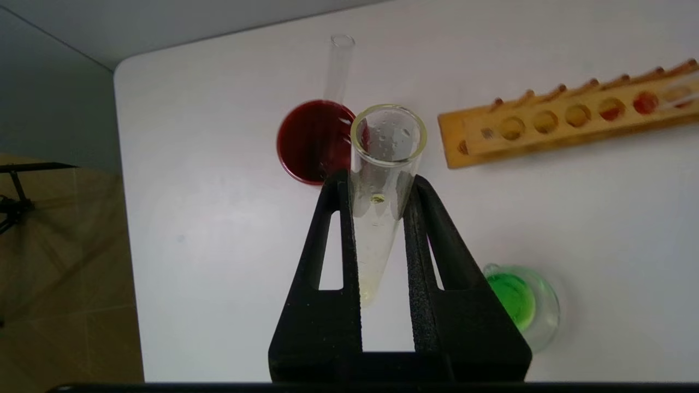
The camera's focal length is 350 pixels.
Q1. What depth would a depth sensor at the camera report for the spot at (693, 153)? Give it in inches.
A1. 15.2

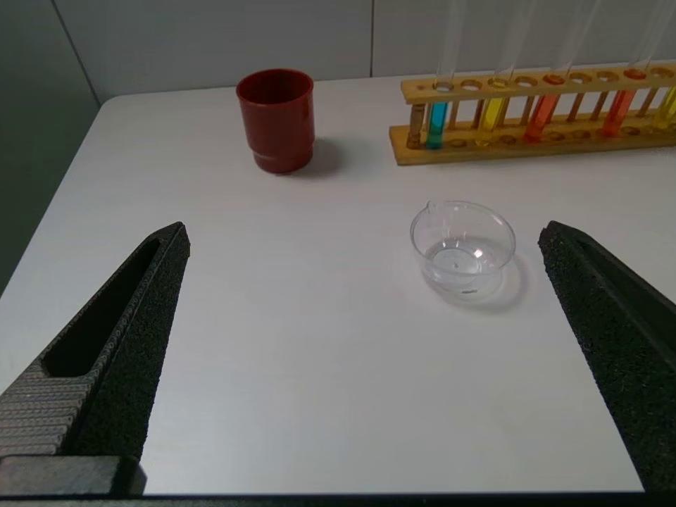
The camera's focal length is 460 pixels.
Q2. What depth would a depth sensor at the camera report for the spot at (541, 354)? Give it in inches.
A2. 14.0

